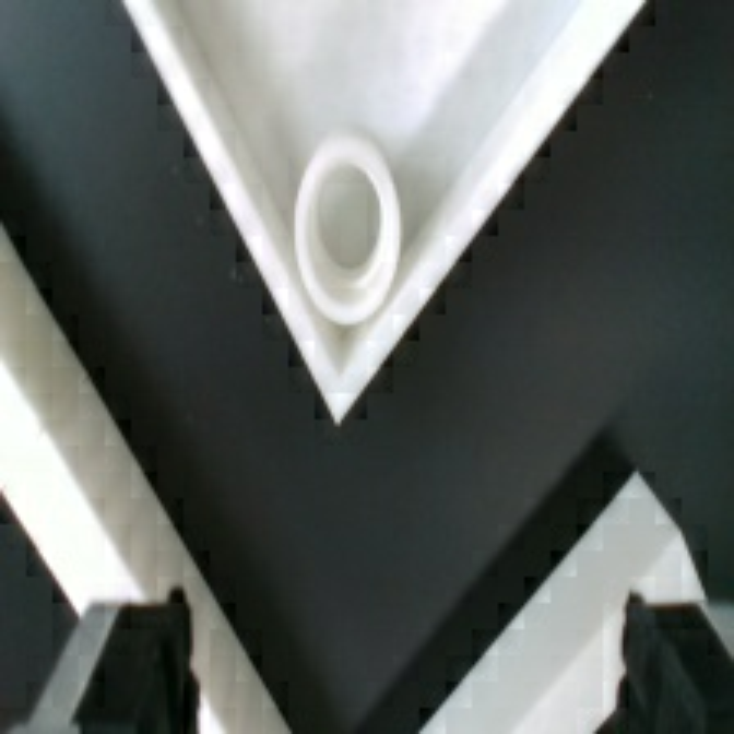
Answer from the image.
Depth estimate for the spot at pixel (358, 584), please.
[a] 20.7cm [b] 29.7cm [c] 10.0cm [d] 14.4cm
[a]
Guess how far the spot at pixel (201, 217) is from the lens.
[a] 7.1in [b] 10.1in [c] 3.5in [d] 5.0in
[a]
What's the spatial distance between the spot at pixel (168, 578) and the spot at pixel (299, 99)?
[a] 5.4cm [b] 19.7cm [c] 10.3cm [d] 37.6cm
[c]
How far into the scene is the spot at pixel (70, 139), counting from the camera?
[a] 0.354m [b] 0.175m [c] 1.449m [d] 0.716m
[b]
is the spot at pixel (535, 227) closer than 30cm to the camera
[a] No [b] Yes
[b]
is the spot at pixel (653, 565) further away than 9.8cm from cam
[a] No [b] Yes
[b]
